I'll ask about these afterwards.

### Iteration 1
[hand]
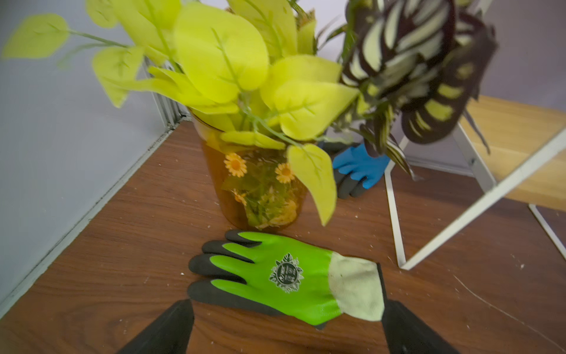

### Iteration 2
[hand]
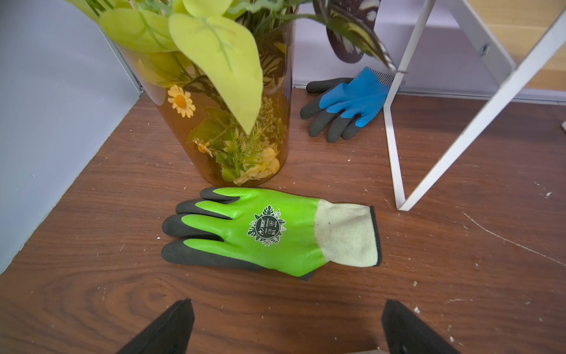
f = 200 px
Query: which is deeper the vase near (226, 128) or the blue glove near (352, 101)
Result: blue glove
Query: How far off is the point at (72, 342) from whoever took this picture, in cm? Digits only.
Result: 18.7
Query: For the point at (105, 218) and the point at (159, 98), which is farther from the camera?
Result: point at (105, 218)
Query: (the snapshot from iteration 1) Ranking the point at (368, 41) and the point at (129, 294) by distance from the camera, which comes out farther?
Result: point at (129, 294)
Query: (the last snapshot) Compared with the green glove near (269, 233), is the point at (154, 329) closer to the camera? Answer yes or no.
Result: yes
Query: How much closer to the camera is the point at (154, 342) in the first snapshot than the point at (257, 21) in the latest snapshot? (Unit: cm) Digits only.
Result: 6.9
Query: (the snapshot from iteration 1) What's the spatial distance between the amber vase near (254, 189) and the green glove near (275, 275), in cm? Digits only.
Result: 10.3
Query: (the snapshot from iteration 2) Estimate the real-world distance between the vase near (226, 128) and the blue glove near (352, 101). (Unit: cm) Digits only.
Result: 23.1
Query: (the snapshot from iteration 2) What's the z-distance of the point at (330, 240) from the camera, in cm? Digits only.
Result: 21.2
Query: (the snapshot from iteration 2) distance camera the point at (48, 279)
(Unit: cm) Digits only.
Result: 21.7
